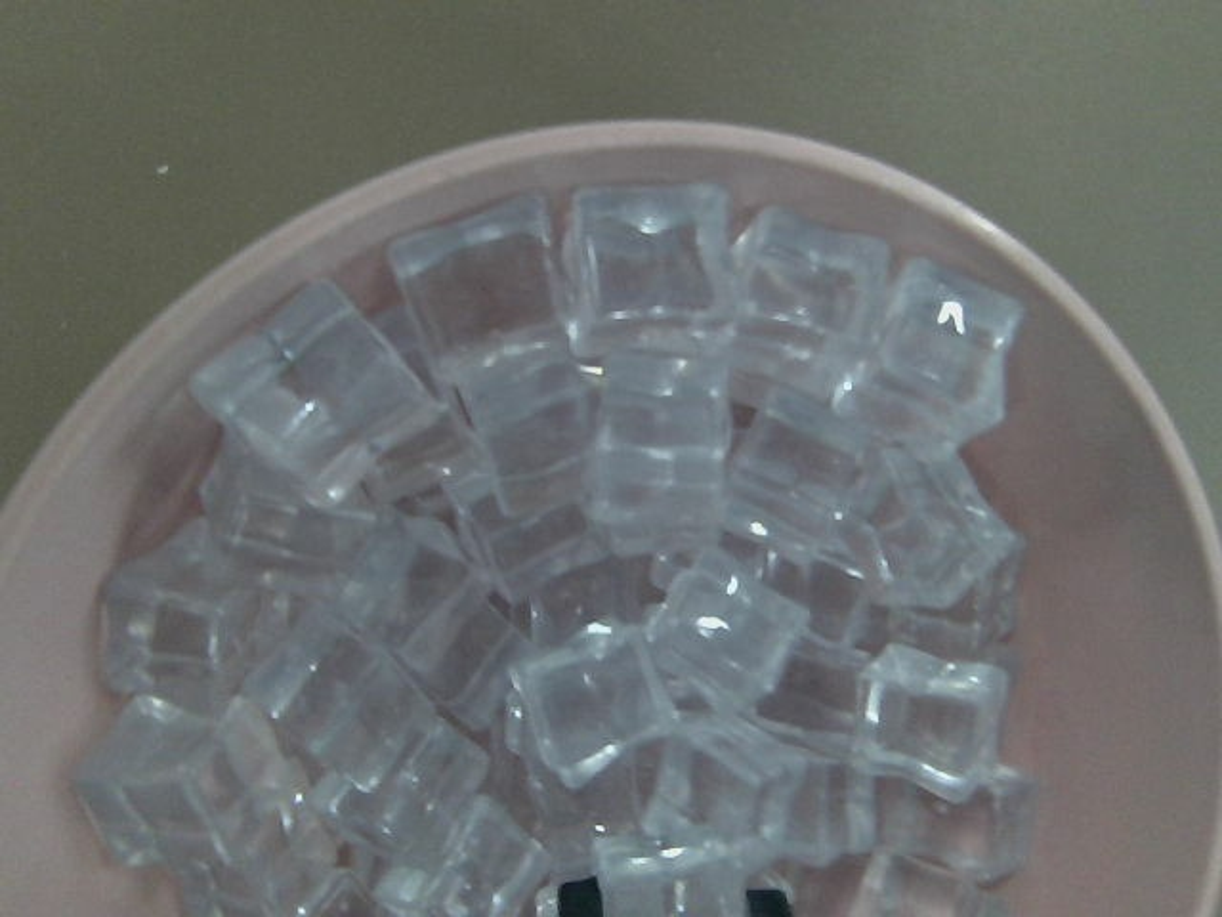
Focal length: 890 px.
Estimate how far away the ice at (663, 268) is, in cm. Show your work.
True size ≈ 2.6 cm
Edge pixels: (568, 273), (730, 266)
Size in the image = √((730 - 568)² + (273 - 266)²) = 162 px
Distance from the camera = focal length × true size / size in the image = 890 × 2.6 / 162 = 14.3 cm
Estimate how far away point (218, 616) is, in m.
0.14
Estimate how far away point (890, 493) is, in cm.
16.4
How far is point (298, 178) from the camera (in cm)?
20.3
